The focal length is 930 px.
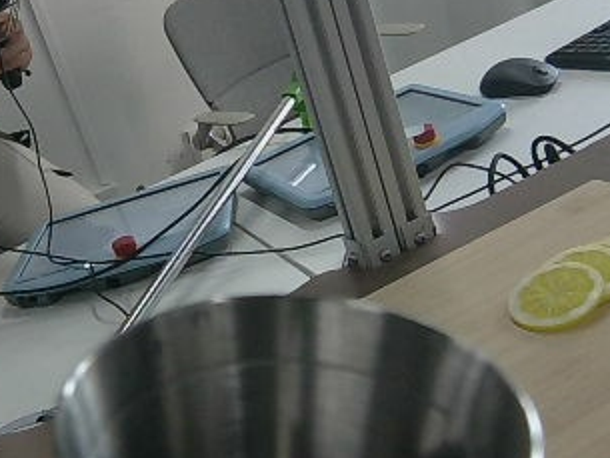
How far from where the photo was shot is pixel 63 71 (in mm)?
2511

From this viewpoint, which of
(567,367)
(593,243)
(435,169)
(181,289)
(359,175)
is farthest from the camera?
(435,169)

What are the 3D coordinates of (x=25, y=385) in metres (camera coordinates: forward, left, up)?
(0.952, 0.290, -0.163)

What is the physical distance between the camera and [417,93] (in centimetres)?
132.8

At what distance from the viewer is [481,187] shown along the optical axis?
1.053 metres

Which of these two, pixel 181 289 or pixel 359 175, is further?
pixel 181 289

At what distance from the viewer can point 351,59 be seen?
678 mm

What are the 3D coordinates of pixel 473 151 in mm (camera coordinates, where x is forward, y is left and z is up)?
(1151, -201, 95)

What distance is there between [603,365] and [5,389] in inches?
25.26

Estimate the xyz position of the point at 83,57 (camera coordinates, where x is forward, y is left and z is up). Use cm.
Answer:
(253.1, 61.9, 48.1)

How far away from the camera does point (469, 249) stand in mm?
695

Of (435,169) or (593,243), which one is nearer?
(593,243)

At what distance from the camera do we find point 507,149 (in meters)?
1.140

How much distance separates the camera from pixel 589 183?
0.773 metres

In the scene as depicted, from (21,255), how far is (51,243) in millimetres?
43

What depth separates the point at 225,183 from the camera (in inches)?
44.81

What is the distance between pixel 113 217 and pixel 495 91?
552 mm

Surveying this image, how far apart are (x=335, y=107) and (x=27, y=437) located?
1.068 ft

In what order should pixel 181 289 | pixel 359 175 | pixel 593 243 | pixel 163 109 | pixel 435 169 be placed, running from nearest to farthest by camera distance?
pixel 593 243 → pixel 359 175 → pixel 181 289 → pixel 435 169 → pixel 163 109

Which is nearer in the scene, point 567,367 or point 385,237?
point 567,367

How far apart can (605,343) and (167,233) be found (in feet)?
2.167

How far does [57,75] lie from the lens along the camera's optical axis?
250.4 centimetres

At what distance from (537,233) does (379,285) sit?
117 mm
